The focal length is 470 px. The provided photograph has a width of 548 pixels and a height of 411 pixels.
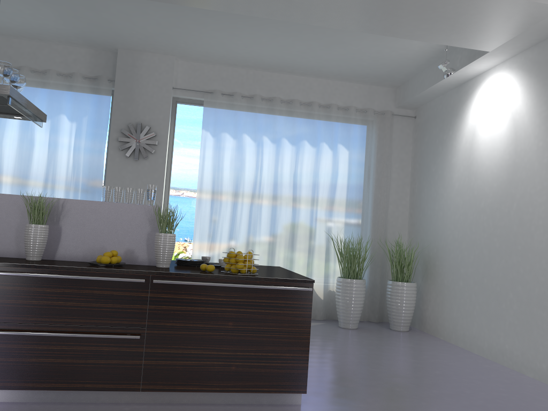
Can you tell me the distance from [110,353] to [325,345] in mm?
2731

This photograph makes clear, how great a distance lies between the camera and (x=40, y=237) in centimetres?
323

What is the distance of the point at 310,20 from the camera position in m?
4.50

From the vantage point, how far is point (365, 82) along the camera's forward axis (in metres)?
7.01

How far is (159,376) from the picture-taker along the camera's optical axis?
3.04 meters

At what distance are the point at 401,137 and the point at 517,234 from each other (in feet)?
9.24

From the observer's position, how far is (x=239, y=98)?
6.67 m

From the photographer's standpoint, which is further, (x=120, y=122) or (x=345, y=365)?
(x=120, y=122)

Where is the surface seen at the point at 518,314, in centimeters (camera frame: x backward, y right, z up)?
(-462, 238, -107)

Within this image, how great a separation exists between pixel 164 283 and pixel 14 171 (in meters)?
4.11

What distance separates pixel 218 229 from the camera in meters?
6.57

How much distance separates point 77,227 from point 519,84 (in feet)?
14.5

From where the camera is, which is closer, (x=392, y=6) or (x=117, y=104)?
(x=392, y=6)

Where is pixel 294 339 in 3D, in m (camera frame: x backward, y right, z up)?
(-3.20, 0.14, -0.90)

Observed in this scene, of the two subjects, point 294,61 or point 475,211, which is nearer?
point 475,211

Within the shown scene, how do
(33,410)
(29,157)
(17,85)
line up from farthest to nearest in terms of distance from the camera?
(29,157), (17,85), (33,410)

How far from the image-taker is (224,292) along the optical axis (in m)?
3.14

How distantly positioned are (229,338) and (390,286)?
12.2 ft

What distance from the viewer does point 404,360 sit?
185 inches

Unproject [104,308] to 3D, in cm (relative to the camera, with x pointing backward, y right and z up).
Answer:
(-300, -107, -65)

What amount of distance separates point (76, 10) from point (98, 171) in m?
1.99

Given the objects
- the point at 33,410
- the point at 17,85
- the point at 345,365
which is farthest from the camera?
the point at 345,365

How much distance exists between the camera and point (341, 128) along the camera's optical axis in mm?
6983
